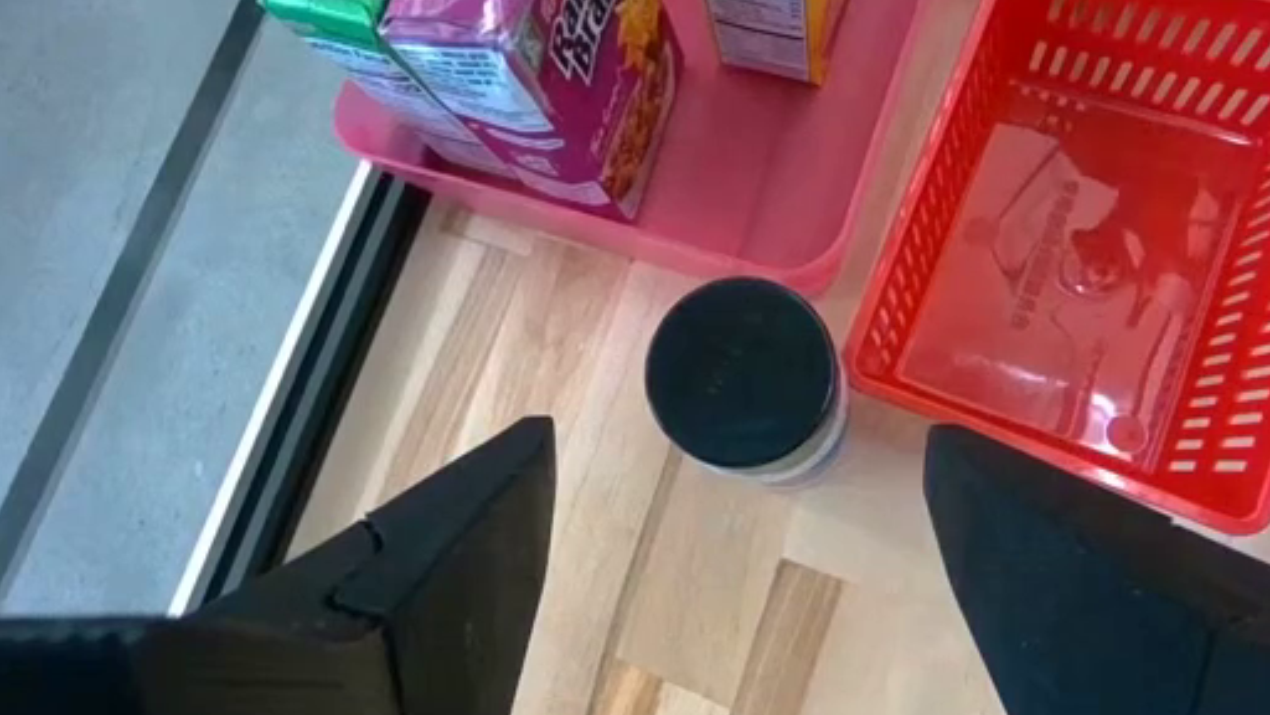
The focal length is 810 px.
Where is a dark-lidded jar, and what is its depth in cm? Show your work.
Position in the image: (742, 376)
Endpoints: (646, 382), (844, 382)
Span in the image = 844 - 646 = 198 px
Real span ~ 4.5 cm
Distance from the camera = focal length * real span / span in the image = 810 * 4.5 / 198 = 18.4 cm
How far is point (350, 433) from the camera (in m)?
0.324
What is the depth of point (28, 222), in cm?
148.8
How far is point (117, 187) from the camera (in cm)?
145.6
